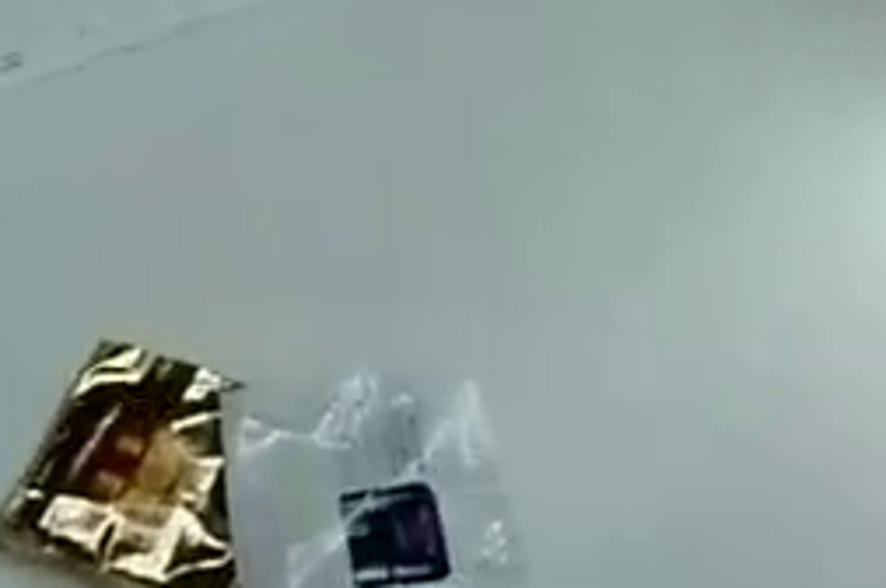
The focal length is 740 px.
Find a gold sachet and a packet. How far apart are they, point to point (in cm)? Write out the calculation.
Gold sachet: pixel (117, 498), depth: about 15.3 cm
Packet: pixel (365, 498), depth: about 16.6 cm
Gap across the image: about 5.8 cm
Depth gap = 16.6 - 15.3 = 1.3 cm
Total distance = sqrt(gap across the image^2 + depth gap^2) = sqrt(5.8^2 + 1.3^2) = 5.9 cm
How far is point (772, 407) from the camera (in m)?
0.20
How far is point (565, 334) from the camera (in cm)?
20.7
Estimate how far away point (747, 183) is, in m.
0.27
